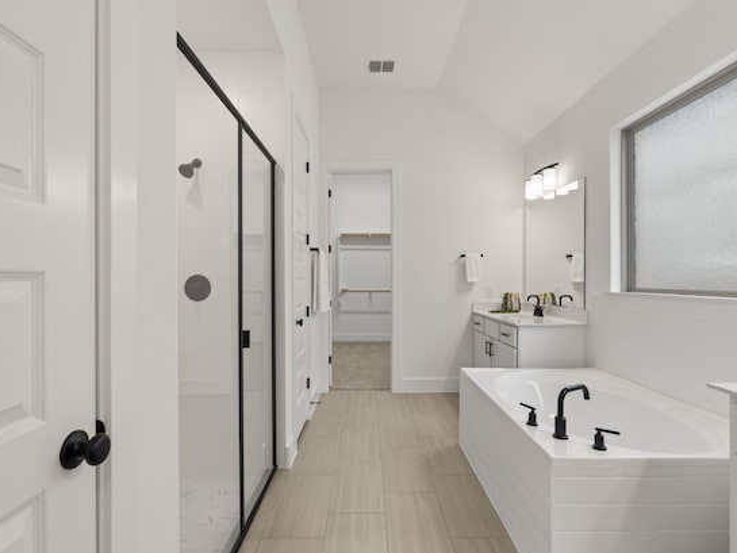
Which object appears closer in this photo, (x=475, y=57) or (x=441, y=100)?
(x=475, y=57)

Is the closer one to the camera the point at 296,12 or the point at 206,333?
the point at 206,333

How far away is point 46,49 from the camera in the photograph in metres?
0.61

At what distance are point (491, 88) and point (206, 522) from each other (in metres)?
3.74

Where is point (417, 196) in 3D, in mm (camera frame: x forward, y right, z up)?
(4122, 490, 803)

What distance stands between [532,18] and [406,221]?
196 cm

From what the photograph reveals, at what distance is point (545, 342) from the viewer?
306cm

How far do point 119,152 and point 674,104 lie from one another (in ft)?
9.10

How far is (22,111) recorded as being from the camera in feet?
1.88

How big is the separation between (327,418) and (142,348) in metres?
2.72

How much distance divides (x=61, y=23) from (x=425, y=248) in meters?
3.63

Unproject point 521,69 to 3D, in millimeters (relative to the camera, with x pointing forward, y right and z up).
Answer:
(3193, 1193, 1614)

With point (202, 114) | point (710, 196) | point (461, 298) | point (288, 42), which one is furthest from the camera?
point (461, 298)

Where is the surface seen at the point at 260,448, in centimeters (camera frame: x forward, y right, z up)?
(211, -56, -89)

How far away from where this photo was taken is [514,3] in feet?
8.63

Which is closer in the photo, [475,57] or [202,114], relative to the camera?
[202,114]

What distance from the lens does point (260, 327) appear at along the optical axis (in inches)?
81.4

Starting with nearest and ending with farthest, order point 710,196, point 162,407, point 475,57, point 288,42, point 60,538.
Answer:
1. point 60,538
2. point 162,407
3. point 710,196
4. point 288,42
5. point 475,57

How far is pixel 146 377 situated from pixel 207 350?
552mm

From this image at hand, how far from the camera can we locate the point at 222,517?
155 cm

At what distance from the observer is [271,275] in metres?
2.36

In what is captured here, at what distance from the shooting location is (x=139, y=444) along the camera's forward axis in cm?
82

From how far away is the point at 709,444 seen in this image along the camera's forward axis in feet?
5.36
